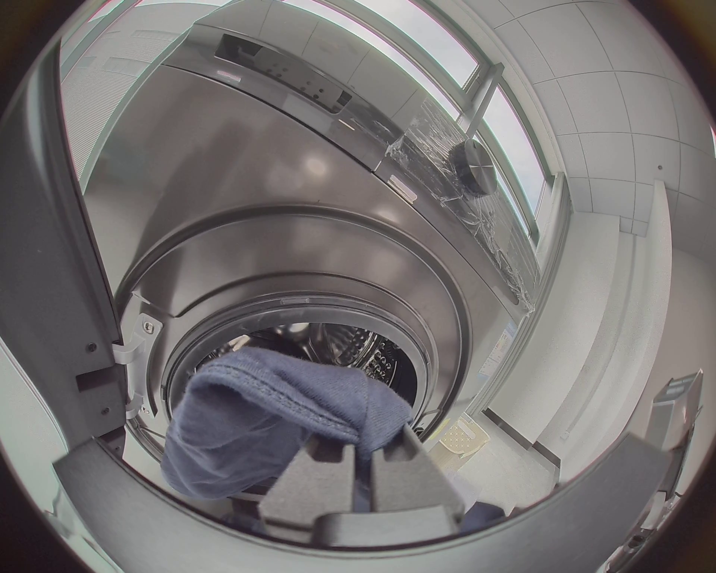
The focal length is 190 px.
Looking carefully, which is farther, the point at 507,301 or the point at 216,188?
the point at 507,301

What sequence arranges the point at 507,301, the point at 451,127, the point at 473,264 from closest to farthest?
the point at 451,127, the point at 473,264, the point at 507,301

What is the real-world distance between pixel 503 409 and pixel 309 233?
2535 millimetres

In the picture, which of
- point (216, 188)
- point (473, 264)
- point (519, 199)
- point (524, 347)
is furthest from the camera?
point (524, 347)

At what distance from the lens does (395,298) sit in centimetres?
18.2

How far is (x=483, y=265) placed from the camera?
7.87 inches

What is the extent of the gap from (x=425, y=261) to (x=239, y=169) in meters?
0.168

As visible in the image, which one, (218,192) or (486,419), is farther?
(486,419)

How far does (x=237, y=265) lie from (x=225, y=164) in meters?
0.070

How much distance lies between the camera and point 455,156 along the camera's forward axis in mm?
148

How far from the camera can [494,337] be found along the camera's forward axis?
26.1 cm

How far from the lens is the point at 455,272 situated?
7.44 inches

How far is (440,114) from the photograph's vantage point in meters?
0.139

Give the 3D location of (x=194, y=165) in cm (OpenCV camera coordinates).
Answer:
(-10.8, -8.0, 9.1)

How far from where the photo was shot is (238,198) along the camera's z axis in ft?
0.360

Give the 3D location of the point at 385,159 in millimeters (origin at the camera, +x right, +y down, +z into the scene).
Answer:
(21, -96, 131)

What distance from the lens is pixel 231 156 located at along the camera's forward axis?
9.9cm

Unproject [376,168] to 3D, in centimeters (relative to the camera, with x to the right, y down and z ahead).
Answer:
(1.4, -8.8, 13.2)

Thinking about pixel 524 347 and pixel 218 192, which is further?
pixel 524 347

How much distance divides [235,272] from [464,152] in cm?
22.2

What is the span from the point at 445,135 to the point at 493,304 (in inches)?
8.50

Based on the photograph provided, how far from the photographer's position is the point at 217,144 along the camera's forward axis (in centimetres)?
9.2

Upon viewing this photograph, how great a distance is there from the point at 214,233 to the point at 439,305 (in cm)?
21.5
